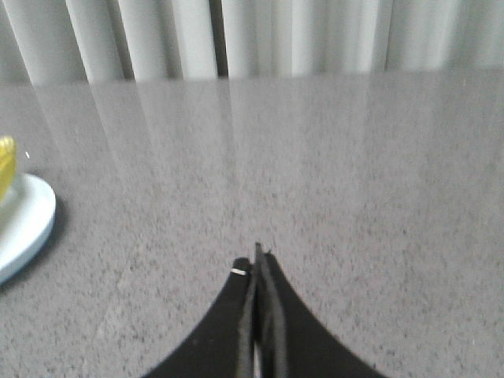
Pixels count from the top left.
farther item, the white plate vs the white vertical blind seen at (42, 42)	the white vertical blind
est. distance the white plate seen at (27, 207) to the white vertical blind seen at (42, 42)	0.44m
